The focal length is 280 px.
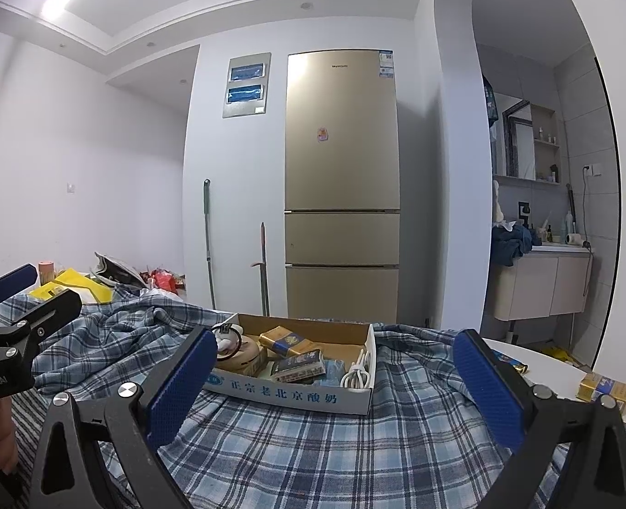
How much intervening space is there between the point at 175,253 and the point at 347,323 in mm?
3500

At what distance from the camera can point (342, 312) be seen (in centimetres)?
128.8

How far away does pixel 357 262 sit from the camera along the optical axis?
1246mm

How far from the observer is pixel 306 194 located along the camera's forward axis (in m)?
1.238

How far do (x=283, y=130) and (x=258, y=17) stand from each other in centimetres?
100.7

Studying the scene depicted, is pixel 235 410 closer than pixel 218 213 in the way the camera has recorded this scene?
Yes

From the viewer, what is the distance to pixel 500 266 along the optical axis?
123.2 centimetres

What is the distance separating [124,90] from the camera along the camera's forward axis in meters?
2.234

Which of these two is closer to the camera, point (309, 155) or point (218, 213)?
point (309, 155)

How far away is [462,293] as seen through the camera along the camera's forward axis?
4.107 feet

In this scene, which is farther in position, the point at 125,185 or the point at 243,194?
the point at 125,185

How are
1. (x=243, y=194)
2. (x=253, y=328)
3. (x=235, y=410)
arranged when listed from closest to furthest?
1. (x=235, y=410)
2. (x=253, y=328)
3. (x=243, y=194)

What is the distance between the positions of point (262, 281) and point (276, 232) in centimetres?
40.4

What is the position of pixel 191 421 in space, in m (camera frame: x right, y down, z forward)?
(-0.133, 0.178, 0.242)

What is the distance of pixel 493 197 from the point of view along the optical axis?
46.73 inches

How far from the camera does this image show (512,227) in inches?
47.44

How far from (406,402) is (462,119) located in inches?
52.74

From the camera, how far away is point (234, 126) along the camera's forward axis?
1754mm

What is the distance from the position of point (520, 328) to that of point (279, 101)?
7.666 ft

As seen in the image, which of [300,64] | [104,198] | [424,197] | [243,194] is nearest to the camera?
[300,64]

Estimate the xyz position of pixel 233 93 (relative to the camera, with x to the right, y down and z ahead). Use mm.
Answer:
(-586, -1141, 1718)

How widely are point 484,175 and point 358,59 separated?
2.749ft

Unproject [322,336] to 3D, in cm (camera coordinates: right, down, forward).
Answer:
(1.5, 13.7, 45.7)
